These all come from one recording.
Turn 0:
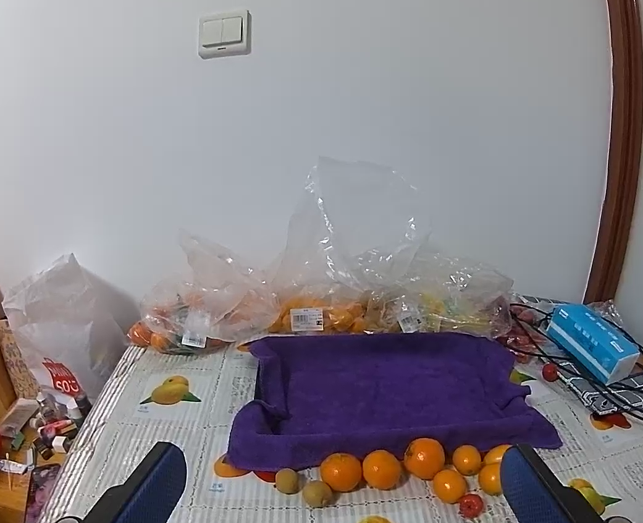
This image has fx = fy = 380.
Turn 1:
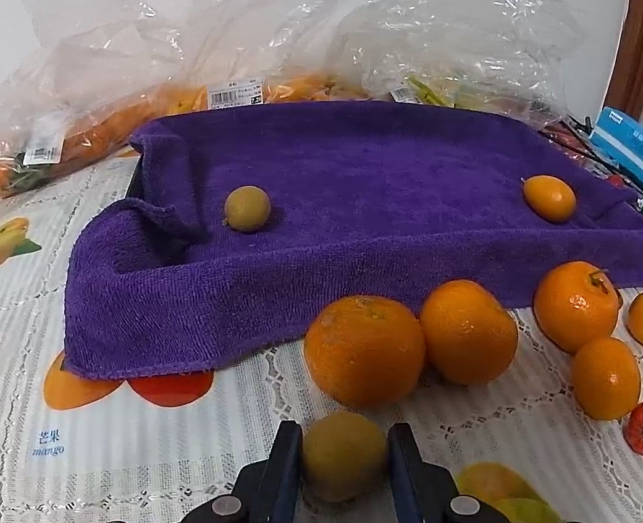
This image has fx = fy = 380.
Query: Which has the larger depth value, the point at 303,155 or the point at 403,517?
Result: Of the point at 303,155 and the point at 403,517, the one sitting further away is the point at 303,155.
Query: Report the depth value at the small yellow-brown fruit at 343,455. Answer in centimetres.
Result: From where the picture was taken, the small yellow-brown fruit at 343,455 is about 9.4cm away.
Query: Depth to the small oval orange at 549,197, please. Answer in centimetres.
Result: From where the picture was taken, the small oval orange at 549,197 is about 23.1cm away.
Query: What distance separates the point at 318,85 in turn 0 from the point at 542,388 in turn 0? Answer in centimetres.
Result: A straight line from the point at 318,85 in turn 0 to the point at 542,388 in turn 0 would be 60.6cm long.
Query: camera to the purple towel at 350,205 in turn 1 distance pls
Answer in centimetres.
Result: The z-distance from the camera to the purple towel at 350,205 in turn 1 is 22.9cm.
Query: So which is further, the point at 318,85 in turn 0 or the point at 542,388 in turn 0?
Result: From the camera's viewpoint, the farther of the point at 318,85 in turn 0 and the point at 542,388 in turn 0 is the point at 318,85 in turn 0.
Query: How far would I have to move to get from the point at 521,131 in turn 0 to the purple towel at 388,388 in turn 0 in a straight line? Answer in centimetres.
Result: The point at 521,131 in turn 0 and the purple towel at 388,388 in turn 0 sit about 54.8cm from each other.
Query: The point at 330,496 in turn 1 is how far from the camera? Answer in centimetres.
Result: Measured from the camera, the point at 330,496 in turn 1 is 9.5cm away.
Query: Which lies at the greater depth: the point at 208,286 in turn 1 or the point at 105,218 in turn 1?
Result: Of the point at 208,286 in turn 1 and the point at 105,218 in turn 1, the more remote from the camera is the point at 105,218 in turn 1.
